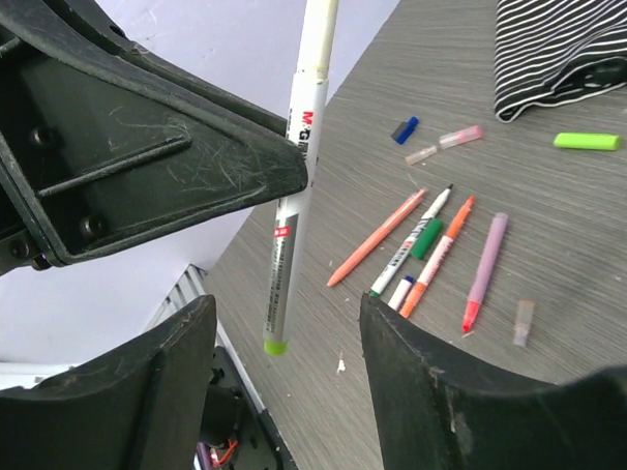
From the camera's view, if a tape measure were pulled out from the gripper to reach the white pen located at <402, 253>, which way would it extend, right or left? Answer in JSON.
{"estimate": "right"}
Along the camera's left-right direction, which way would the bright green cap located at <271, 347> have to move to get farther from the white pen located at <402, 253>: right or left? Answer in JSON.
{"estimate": "left"}
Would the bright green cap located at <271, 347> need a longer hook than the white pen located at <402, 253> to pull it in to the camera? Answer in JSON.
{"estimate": "no"}
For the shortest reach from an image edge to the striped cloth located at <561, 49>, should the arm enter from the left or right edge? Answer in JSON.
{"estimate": "right"}
